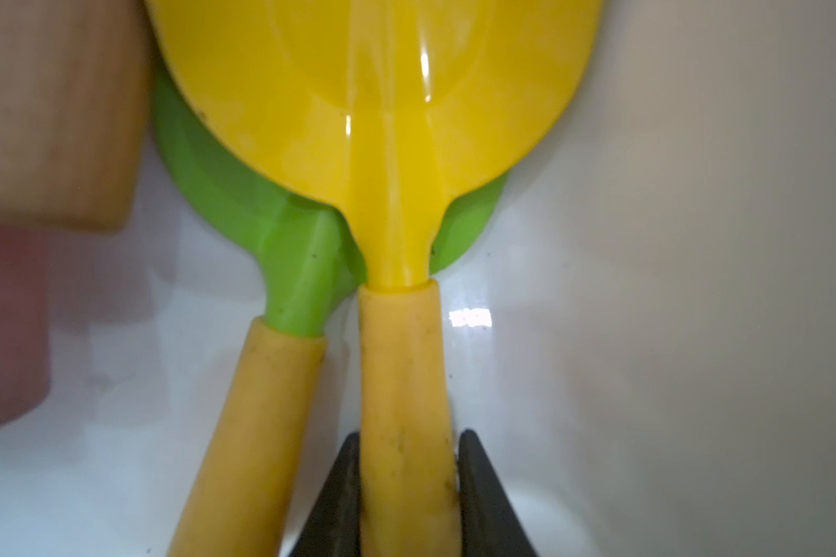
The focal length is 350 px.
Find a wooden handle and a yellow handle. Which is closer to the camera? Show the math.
Wooden handle: at (33, 22), depth: about 4.3 cm
Yellow handle: at (237, 505), depth: about 6.9 cm
Depths: 4.3 < 6.9
Closer: wooden handle
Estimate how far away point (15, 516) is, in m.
0.085
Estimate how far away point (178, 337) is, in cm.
8.3
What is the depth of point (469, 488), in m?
0.073
